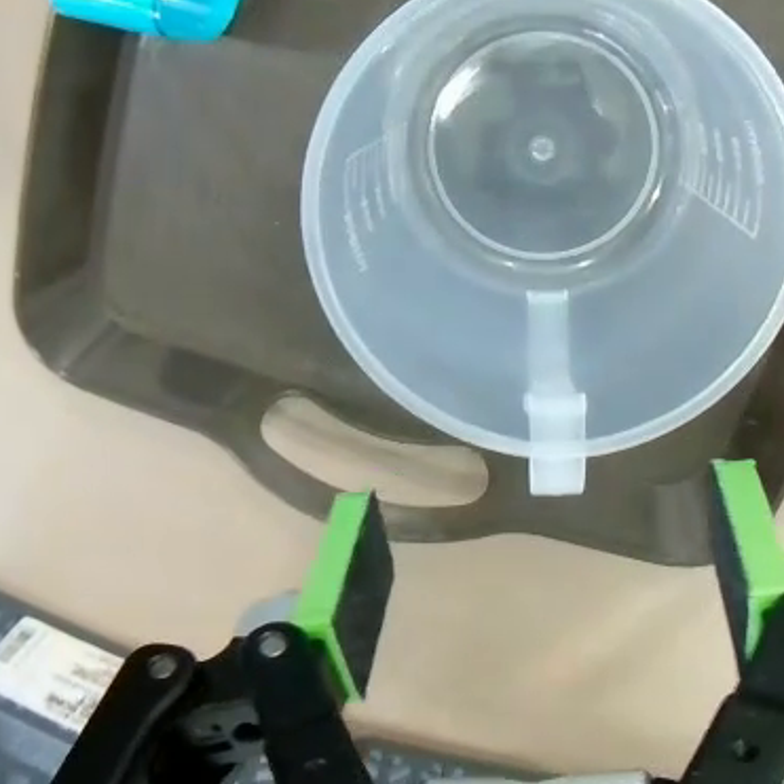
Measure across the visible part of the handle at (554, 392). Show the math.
Actual span ≈ 1.3 cm
Edge pixels: (524, 394), (581, 392)
Span in pixels = √((581 − 524)² + (394 − 392)²) = 57 px
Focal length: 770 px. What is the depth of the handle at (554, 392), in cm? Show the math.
Distance = focal length × actual span ÷ span in pixels = 770 × 1.3 ÷ 57 = 17.6 cm
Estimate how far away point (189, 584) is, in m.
0.321
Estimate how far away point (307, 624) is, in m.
0.102
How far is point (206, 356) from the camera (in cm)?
27.7
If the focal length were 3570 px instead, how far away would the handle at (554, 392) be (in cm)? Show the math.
Distance = focal length × actual span ÷ span in pixels = 3570 × 1.3 ÷ 57 = 81.4 cm
